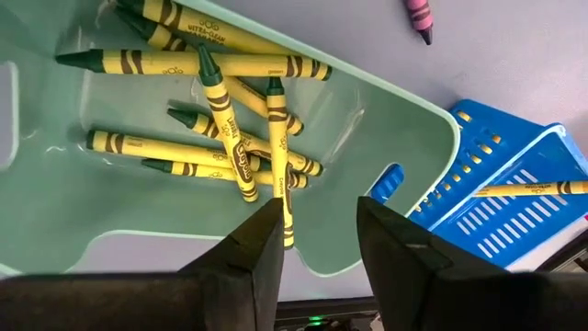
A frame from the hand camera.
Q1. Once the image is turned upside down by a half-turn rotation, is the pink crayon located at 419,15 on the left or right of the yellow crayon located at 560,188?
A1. right

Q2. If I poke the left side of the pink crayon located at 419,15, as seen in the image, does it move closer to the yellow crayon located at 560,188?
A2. yes

